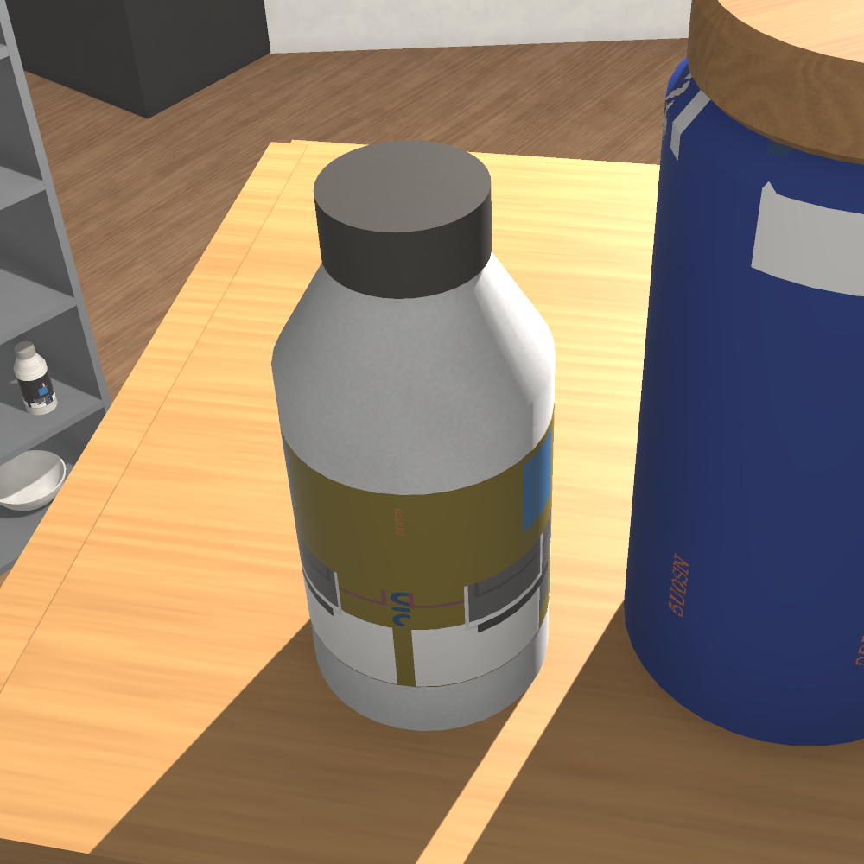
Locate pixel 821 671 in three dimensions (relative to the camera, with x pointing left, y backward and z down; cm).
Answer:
(-7.4, -24.9, 4.5)

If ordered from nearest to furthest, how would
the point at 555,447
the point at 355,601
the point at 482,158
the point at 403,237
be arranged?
the point at 403,237 → the point at 355,601 → the point at 555,447 → the point at 482,158

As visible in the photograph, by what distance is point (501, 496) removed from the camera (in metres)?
0.240

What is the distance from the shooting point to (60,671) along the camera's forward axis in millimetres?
295

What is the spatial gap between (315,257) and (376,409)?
20.0 cm

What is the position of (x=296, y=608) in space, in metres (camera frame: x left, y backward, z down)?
(0.031, -0.306, 0.041)

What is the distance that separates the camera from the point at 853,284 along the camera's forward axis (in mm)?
192

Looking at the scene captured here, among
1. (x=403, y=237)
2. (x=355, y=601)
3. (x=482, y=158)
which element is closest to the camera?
(x=403, y=237)

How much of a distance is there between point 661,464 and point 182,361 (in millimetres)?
178

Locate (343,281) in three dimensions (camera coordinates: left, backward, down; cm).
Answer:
(1.5, -22.1, -2.5)

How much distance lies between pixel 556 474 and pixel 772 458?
0.120 meters

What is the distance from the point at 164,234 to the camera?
286.7 centimetres

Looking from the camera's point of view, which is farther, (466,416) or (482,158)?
(482,158)

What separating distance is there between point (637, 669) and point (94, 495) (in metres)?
0.145

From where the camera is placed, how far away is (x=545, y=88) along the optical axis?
330.8 centimetres

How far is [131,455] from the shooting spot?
34.8 cm

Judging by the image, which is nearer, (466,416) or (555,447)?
(466,416)

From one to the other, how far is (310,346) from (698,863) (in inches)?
4.88

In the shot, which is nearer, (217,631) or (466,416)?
(466,416)

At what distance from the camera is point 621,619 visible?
0.299 metres

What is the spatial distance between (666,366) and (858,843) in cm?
10.3

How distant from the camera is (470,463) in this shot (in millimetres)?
230

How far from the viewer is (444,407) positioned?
0.224 m
